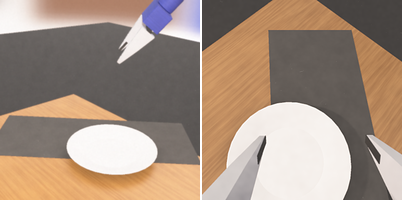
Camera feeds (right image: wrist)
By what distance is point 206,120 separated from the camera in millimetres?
437

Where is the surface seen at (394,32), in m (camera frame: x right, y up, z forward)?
(0.682, 0.501, 1.445)

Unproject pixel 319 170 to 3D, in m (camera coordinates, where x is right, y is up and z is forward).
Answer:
(0.038, -0.155, 0.422)

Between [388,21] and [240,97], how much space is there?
1.416 metres

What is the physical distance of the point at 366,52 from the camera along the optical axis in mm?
556

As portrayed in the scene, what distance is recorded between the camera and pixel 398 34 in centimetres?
144.1

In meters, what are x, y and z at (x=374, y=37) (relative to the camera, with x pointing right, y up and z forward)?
(0.522, 0.456, 1.408)

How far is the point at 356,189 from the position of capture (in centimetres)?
42.0

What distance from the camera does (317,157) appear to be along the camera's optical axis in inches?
17.00

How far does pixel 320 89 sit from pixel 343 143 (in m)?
0.146

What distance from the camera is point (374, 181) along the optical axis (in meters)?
0.431

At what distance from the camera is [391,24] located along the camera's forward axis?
4.816ft

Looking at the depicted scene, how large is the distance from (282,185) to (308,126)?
13.9cm

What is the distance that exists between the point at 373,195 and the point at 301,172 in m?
0.162

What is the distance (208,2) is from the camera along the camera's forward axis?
1.357 m

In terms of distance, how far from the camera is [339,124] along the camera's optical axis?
0.469m
